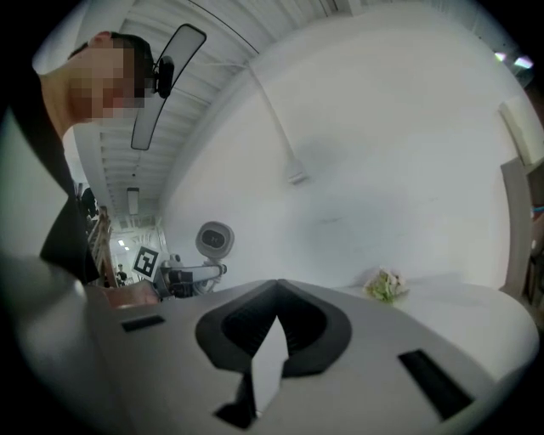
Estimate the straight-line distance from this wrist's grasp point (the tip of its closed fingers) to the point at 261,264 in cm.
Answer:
70.4

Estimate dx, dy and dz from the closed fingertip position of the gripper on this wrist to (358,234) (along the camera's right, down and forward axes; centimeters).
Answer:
(35.2, 2.5, 36.7)

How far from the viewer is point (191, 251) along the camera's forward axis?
134.9cm

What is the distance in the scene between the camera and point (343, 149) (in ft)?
1.578

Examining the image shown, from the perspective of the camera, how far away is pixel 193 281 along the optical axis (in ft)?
0.714

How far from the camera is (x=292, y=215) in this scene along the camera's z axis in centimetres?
63.0

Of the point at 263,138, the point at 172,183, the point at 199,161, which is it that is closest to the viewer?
the point at 263,138

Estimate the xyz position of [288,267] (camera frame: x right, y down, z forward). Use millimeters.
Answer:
(74, 280, 657)

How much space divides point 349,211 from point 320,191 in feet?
0.512

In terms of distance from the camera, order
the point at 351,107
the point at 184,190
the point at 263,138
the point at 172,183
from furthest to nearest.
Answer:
the point at 172,183 > the point at 184,190 > the point at 263,138 > the point at 351,107

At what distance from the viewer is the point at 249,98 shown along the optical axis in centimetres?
74.8

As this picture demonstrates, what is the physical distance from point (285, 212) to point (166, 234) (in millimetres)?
2666

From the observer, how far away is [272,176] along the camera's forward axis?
0.681 metres

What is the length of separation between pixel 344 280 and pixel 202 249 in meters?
0.583

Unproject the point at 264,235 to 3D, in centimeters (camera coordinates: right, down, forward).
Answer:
(-5.8, 11.9, 73.1)

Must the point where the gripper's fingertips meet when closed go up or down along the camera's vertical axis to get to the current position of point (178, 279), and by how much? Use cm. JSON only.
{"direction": "down", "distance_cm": 7.6}

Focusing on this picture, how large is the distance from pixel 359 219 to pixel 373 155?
27.0cm

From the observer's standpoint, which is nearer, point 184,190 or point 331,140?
point 331,140

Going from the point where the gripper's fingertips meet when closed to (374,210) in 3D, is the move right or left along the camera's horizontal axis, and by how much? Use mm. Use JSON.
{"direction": "right", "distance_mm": 403}

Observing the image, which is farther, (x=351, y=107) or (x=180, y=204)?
(x=180, y=204)

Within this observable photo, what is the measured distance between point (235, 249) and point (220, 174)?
584 millimetres

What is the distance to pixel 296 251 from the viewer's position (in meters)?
0.630

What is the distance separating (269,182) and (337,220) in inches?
15.67

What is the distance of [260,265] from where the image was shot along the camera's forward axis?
30.09 inches

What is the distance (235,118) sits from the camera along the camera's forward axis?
0.827 m

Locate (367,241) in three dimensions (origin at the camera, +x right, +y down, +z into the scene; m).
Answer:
(0.380, 0.109, 0.454)

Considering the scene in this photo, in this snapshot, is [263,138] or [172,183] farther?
[172,183]
